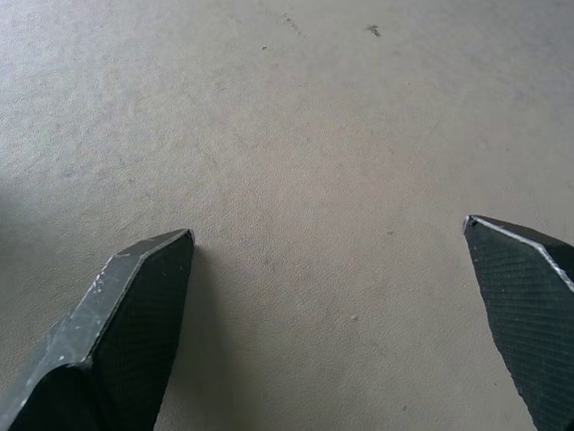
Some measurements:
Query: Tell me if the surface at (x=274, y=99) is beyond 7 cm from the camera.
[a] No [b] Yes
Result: b
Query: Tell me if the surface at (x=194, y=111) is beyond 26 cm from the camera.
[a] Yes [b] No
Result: b
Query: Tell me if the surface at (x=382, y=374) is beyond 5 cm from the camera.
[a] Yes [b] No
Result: a
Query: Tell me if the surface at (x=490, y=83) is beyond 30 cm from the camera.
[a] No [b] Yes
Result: a
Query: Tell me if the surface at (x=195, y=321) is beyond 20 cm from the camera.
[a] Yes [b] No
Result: b
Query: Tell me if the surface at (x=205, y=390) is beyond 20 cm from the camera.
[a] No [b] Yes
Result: a
